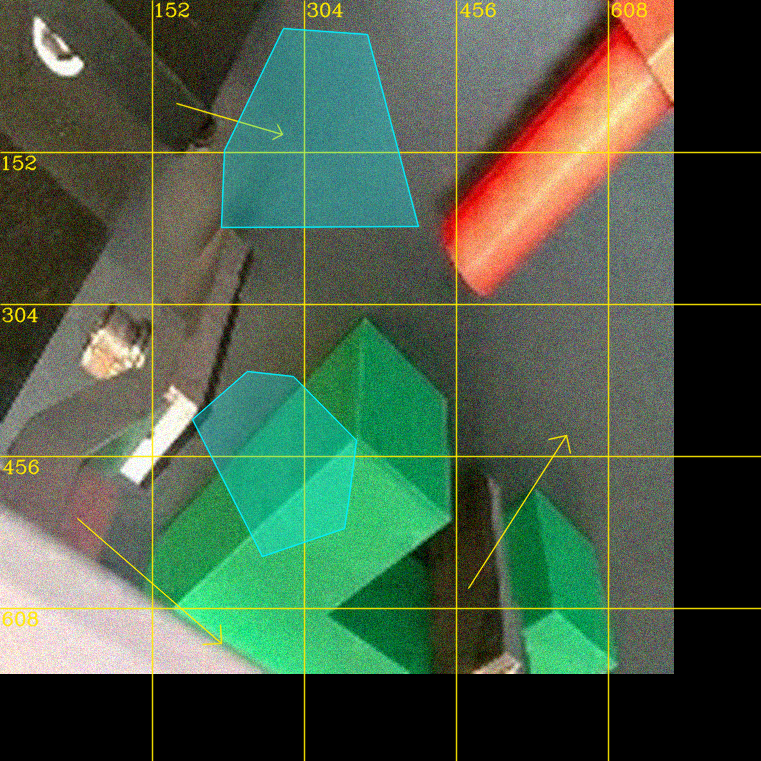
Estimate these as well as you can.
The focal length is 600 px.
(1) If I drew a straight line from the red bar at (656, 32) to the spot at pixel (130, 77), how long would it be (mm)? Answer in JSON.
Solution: {"result_mm": 80}
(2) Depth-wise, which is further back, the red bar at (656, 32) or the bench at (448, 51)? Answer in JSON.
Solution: {"result": "bench"}
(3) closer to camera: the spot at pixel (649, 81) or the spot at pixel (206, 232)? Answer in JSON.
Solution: {"result": "spot at pixel (649, 81)"}
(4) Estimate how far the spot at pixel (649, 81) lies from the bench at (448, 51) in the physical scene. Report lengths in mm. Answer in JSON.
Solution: {"result_mm": 38}
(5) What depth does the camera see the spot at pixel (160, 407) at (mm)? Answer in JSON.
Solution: {"result_mm": 104}
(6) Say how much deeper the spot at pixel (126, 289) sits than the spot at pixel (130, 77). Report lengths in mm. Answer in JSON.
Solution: {"result_mm": 81}
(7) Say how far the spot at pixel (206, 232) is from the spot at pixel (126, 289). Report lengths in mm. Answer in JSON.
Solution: {"result_mm": 25}
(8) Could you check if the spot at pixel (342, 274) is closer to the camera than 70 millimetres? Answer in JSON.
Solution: {"result": false}
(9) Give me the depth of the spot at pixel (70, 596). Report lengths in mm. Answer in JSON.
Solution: {"result_mm": 68}
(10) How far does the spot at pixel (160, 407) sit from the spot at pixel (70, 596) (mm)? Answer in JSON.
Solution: {"result_mm": 38}
